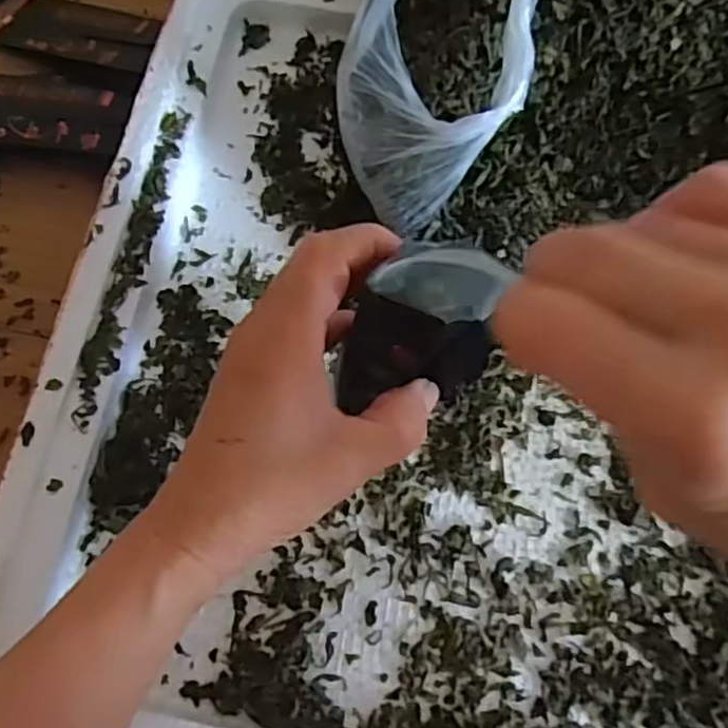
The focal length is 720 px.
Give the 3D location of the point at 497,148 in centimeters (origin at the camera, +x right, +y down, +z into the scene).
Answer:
(6.8, -11.2, 37.7)

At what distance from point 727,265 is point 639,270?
0.016 metres

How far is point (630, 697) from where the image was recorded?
0.326 metres

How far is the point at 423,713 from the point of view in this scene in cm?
31.7

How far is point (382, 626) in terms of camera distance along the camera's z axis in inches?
12.95

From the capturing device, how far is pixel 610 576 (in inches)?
13.62

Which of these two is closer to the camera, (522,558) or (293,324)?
(293,324)

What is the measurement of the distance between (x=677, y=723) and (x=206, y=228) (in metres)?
0.322

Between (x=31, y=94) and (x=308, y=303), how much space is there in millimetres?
283

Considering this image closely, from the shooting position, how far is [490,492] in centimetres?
35.4

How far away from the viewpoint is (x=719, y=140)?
0.394 metres

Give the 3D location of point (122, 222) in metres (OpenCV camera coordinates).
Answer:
(-0.125, -0.073, 0.357)

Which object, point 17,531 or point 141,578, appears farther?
point 17,531

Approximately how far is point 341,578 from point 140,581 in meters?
0.114

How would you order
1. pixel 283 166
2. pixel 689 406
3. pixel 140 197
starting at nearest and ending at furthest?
pixel 689 406 < pixel 140 197 < pixel 283 166

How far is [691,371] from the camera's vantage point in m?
0.148

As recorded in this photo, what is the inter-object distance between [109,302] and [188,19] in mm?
184

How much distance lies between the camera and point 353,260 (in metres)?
0.255

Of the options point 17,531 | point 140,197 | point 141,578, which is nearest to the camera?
point 141,578

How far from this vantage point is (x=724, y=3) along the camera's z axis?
14.27 inches

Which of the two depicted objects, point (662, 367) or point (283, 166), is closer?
point (662, 367)

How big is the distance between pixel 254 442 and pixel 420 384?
70 millimetres

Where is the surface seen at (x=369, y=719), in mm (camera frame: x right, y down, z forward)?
(1, 151, 315)
